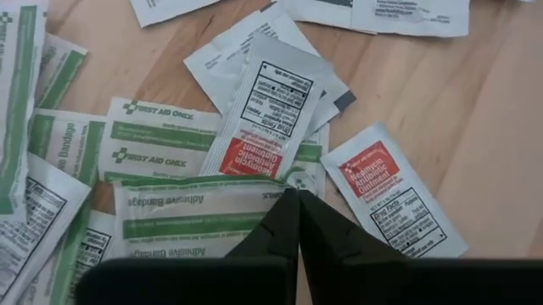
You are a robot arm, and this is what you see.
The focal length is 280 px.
1. Scanning the photo from left to right, which object comes up first: the red-headed white ointment packet @ (285, 76) or the green-and-white adhesive bandage packet @ (187, 219)?
[a] the green-and-white adhesive bandage packet
[b] the red-headed white ointment packet
a
2. If the camera were centred on the red-headed white ointment packet @ (285, 76) and should pan to centre the green-striped bandage packet @ (63, 54), which pan direction would be an error, right or left?
[a] right
[b] left
a
3. Looking from the camera, where would a wedge on the green-and-white adhesive bandage packet @ (187, 219) stop it from drifting sideways into the green-striped bandage packet @ (63, 54), left or right?
[a] left
[b] right
a
